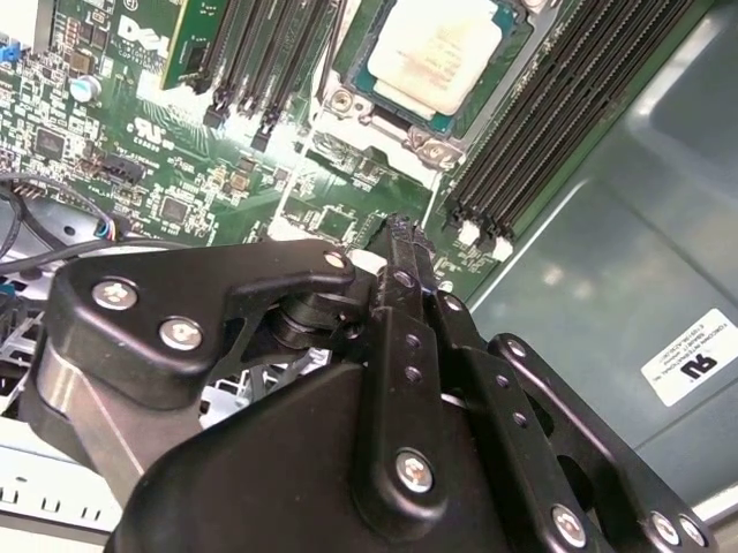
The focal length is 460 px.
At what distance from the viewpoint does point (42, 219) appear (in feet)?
0.77

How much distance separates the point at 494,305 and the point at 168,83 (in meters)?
0.18

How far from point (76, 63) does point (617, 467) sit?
225 mm

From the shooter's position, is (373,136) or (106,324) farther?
(373,136)

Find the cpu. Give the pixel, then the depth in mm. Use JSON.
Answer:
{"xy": [438, 52], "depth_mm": 179}

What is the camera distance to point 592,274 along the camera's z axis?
188 mm

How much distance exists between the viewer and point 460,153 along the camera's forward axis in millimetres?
209

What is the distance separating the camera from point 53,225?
0.785 ft

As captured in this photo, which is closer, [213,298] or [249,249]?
[213,298]

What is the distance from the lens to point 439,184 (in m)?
0.22

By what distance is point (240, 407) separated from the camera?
19.6cm

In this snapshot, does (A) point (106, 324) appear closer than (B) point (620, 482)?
Yes

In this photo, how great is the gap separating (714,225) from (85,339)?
0.18 meters

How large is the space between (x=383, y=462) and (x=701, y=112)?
0.19 m

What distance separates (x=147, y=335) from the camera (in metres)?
0.07

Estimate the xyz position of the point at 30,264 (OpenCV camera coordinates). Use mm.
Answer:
(-159, -5, 213)

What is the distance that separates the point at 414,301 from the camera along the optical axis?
117mm

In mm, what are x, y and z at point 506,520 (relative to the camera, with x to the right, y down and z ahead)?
(21, 37, 69)
